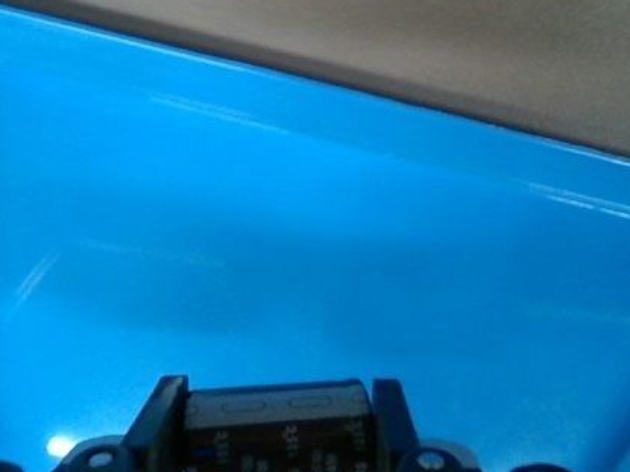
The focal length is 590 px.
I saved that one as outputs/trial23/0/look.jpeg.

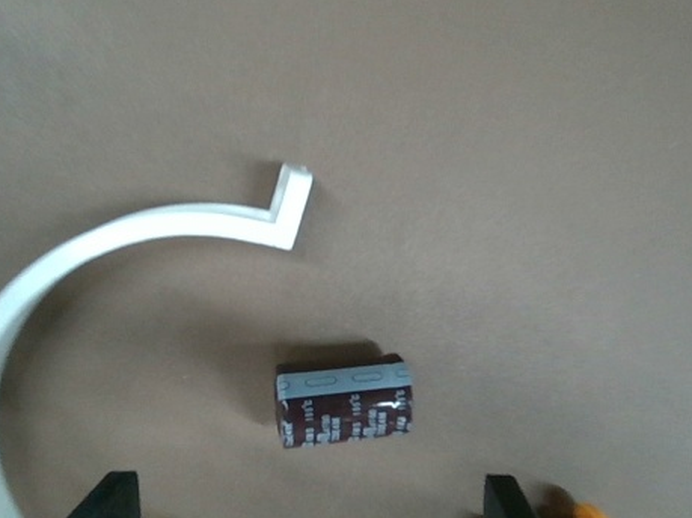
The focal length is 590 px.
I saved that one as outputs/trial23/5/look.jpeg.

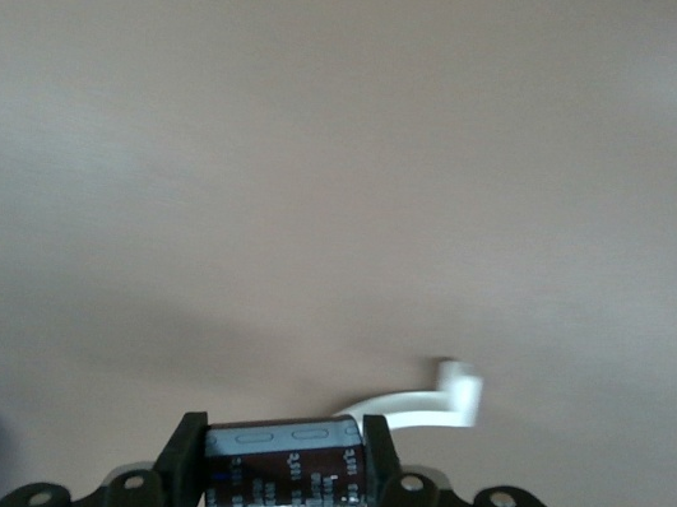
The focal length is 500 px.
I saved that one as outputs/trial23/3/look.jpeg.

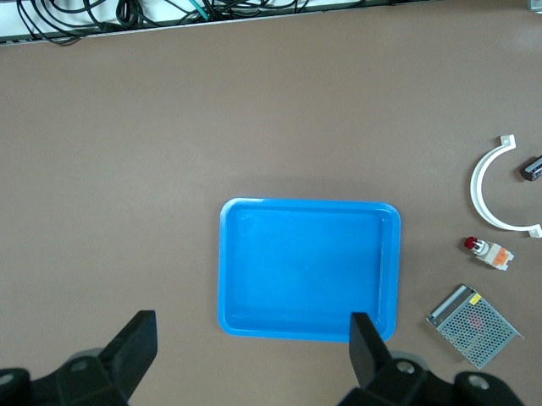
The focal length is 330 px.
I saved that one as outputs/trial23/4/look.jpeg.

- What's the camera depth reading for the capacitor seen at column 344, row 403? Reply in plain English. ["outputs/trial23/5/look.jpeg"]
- The camera is separated from the capacitor seen at column 344, row 403 by 19.7 centimetres.
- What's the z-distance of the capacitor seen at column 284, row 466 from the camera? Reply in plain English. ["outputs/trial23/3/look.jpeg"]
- From where the picture was taken, the capacitor seen at column 284, row 466 is about 13.5 centimetres away.
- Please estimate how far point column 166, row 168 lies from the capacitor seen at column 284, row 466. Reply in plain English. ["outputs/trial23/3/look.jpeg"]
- The actual distance between point column 166, row 168 and the capacitor seen at column 284, row 466 is close to 17.1 centimetres.
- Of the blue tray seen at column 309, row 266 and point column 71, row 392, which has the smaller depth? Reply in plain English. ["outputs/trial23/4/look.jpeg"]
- From the camera's viewpoint, the closer of the blue tray seen at column 309, row 266 and point column 71, row 392 is point column 71, row 392.
